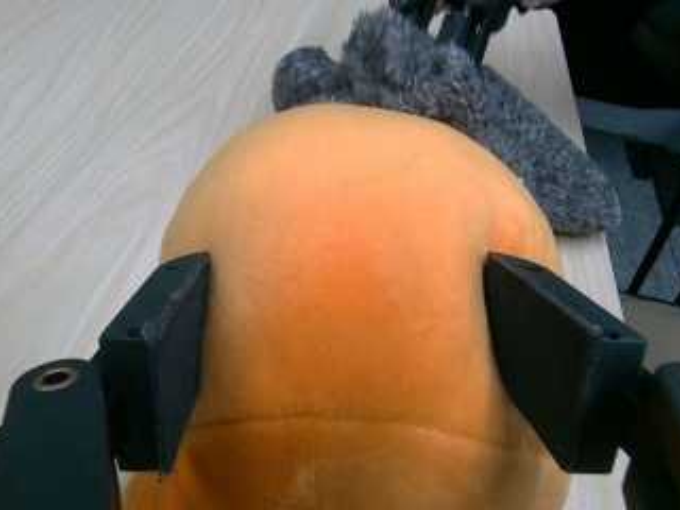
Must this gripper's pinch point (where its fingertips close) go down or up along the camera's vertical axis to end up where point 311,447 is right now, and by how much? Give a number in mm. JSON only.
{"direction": "down", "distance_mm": 27}

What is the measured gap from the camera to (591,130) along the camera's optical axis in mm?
1440

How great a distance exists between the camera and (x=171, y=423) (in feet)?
0.23

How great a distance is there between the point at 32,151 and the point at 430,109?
0.24 meters

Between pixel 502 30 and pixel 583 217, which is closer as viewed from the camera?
pixel 583 217

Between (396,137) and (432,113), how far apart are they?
2.01 inches

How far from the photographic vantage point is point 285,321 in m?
0.09

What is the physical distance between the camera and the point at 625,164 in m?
1.34

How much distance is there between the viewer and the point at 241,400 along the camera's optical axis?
8.5 centimetres

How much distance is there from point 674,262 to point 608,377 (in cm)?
128.8

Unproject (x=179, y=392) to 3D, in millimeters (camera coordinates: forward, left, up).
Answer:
(74, 26, -23)

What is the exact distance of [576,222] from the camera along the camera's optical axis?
22.7 cm

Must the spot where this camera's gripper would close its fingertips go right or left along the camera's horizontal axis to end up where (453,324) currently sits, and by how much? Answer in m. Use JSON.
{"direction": "right", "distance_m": 0.020}

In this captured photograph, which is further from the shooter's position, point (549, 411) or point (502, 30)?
point (502, 30)

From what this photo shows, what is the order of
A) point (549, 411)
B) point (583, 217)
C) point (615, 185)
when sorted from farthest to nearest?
point (615, 185), point (583, 217), point (549, 411)

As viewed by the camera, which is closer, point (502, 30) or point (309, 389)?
point (309, 389)

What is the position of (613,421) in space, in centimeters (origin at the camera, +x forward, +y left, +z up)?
(6.9, -3.9, -2.4)

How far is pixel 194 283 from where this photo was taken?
0.08 m

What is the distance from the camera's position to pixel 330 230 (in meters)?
0.09

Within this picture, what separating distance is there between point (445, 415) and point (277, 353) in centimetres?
3.2

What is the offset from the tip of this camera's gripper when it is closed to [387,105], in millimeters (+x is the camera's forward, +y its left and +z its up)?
(34, -14, 55)

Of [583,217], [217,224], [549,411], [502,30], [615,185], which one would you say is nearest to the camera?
[549,411]

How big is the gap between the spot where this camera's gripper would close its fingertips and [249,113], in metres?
0.21

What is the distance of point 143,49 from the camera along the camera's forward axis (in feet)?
1.11

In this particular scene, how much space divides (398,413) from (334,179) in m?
0.05

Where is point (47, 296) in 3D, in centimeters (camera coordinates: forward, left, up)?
(19.6, 13.0, -1.9)
